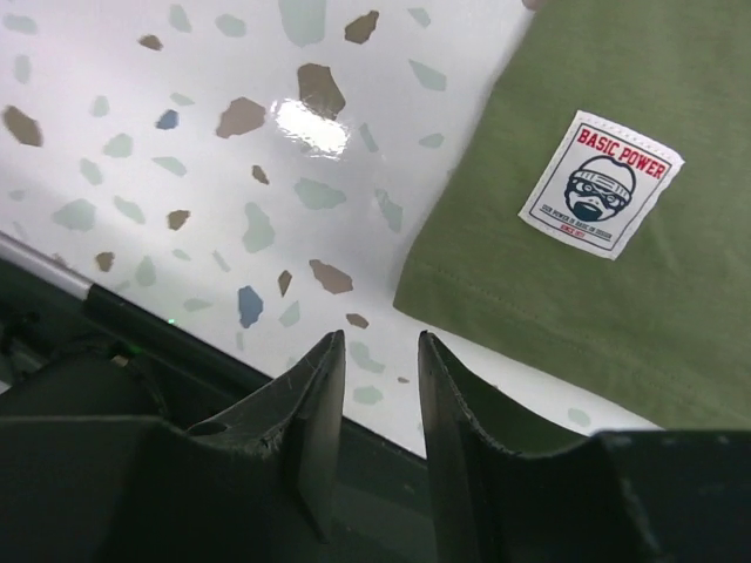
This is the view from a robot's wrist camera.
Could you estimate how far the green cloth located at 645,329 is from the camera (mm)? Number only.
180
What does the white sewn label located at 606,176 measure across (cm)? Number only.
3.9
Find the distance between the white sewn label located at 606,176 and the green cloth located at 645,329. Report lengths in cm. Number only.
6.4
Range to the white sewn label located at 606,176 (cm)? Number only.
15.8
